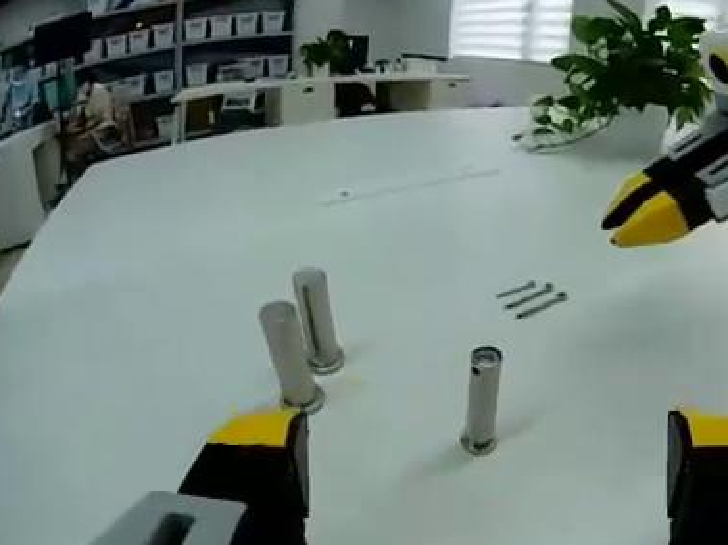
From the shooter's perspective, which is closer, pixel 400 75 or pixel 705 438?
pixel 705 438

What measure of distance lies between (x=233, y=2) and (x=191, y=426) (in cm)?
558.5

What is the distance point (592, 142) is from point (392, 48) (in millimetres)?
5234

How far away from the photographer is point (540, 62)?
2823mm

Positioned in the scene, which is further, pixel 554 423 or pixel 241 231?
pixel 241 231

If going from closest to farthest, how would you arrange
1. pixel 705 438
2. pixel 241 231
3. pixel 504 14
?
pixel 705 438, pixel 241 231, pixel 504 14

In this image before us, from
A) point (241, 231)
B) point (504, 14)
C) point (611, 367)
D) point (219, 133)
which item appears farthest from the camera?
point (219, 133)

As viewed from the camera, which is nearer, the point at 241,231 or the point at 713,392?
the point at 713,392

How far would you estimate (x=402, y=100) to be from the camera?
11.915 ft

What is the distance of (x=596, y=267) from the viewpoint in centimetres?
33.0

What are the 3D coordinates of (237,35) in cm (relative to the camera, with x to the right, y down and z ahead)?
(-184.7, -291.0, 444.0)

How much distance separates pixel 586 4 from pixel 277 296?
3157 mm

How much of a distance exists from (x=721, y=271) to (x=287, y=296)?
42.6cm

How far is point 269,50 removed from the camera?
4.685 meters

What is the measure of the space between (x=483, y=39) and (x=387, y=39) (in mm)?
2140

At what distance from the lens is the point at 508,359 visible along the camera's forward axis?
0.244 m

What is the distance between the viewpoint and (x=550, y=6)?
2.557m

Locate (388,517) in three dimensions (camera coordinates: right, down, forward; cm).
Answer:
(0.4, 11.2, 16.3)

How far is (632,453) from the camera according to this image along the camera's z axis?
16.4 centimetres

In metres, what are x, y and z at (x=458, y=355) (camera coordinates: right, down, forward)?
(0.059, 0.055, 0.254)

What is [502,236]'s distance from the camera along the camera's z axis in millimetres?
399

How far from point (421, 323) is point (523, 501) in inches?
5.95

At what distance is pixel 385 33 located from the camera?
5.080m
